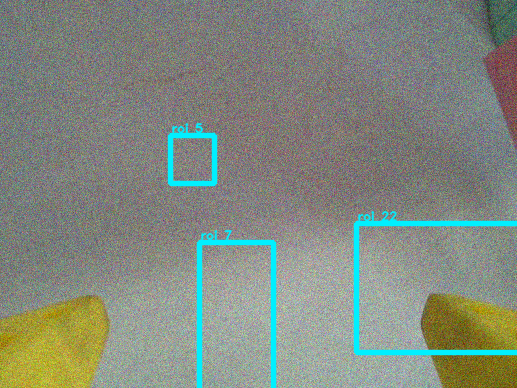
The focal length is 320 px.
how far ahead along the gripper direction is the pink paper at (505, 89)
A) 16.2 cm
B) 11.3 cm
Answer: A
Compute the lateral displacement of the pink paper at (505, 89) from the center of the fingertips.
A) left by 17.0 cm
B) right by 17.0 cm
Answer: B
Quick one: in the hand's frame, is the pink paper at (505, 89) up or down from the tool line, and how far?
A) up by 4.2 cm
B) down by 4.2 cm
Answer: A
